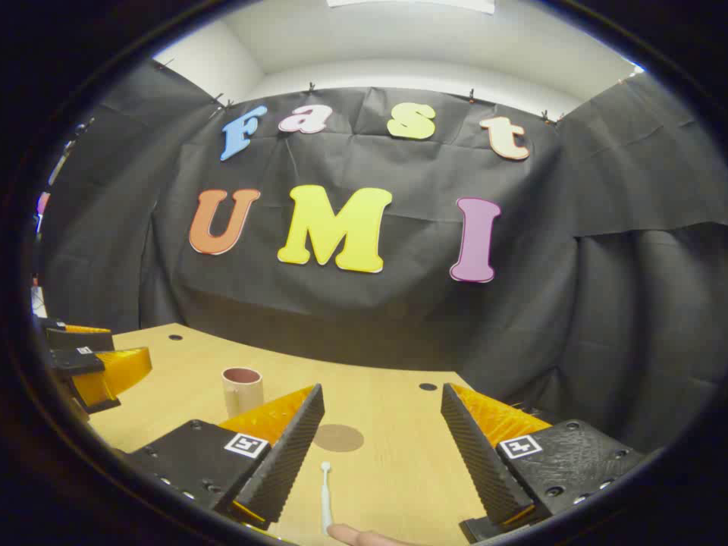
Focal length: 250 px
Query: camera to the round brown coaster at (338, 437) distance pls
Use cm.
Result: 34.1 centimeters
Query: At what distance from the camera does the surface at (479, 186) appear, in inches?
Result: 28.8 inches
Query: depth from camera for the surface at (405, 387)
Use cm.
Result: 60.4 centimeters
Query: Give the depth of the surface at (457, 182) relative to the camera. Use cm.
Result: 75.7 centimeters
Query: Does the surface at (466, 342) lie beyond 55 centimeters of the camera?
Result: Yes
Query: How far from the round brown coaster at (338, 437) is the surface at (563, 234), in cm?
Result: 94.4 centimeters
